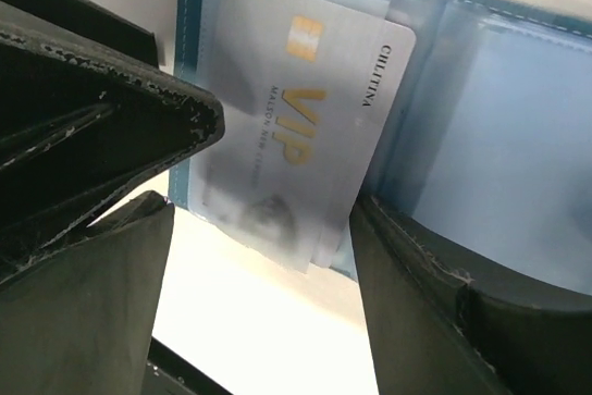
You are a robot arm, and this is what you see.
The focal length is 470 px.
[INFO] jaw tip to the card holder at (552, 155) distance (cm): 8.2
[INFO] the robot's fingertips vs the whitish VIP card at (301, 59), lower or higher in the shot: lower
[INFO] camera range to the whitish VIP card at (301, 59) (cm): 13.2
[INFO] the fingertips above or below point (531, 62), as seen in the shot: below
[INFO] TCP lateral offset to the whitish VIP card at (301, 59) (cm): right 1.2
